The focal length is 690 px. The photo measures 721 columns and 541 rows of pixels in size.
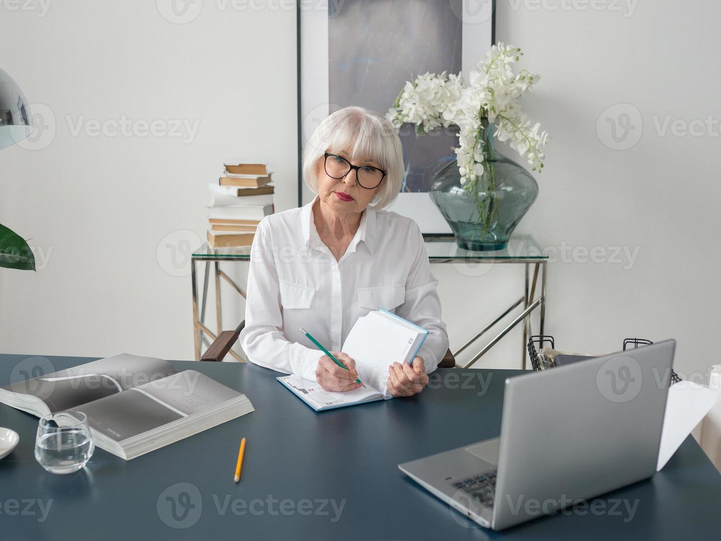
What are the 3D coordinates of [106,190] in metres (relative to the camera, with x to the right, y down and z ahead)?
(-1.13, -0.36, 3.06)

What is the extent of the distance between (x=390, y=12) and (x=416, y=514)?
2.26 metres

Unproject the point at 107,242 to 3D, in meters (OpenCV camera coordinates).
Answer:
(-1.14, -0.13, 3.11)

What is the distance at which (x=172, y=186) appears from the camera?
3.04 meters

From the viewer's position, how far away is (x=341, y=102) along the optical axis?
2.89m

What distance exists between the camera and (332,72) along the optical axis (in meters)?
2.87

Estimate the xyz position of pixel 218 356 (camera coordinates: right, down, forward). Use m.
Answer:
(-0.39, 0.24, 1.91)

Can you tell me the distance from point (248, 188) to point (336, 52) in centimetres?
69

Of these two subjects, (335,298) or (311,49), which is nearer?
(335,298)

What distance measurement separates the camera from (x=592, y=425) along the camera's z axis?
1.05m

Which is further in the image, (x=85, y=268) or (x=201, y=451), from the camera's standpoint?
(x=85, y=268)

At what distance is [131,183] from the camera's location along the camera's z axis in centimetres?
305

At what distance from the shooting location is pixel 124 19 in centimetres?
292

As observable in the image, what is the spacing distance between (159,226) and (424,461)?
2.20 meters

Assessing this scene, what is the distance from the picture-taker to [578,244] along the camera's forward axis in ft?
9.83

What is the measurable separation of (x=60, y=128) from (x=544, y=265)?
84.9 inches

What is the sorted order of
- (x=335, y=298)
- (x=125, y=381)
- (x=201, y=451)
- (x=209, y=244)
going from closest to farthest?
(x=201, y=451) < (x=125, y=381) < (x=335, y=298) < (x=209, y=244)

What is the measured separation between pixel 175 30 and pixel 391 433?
2240mm

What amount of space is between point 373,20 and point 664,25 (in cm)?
120

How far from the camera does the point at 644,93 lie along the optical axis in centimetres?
287

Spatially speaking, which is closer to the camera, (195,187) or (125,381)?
(125,381)

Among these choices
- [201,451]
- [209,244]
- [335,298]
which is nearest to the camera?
[201,451]

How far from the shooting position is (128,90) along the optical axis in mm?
2970
